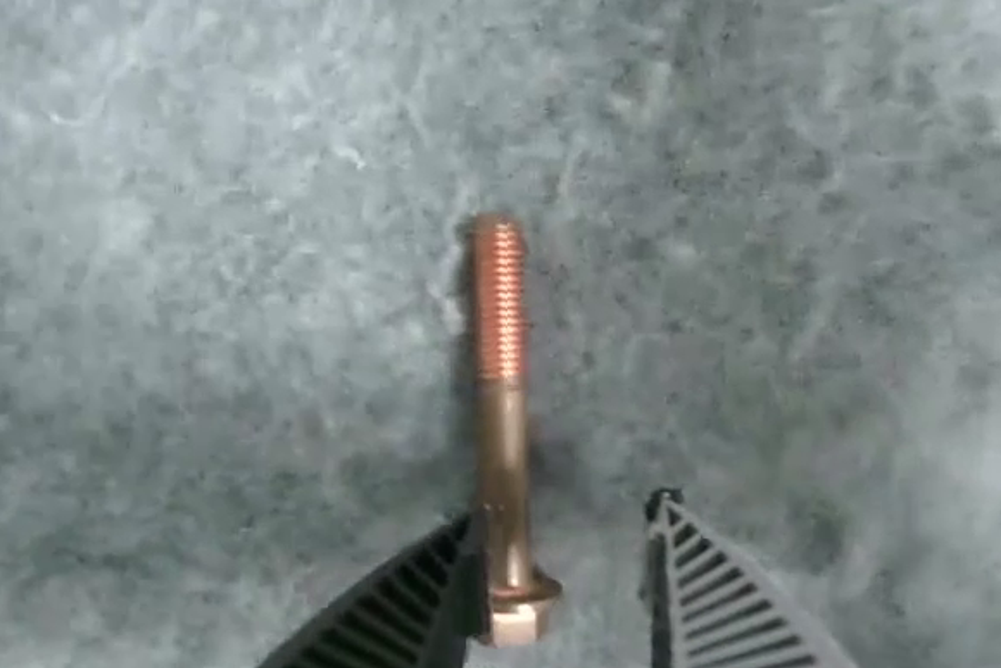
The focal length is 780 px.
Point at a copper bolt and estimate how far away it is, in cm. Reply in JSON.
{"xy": [522, 591], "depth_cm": 13.3}
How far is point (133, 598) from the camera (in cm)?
14.5
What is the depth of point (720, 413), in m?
0.142
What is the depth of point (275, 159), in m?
0.138
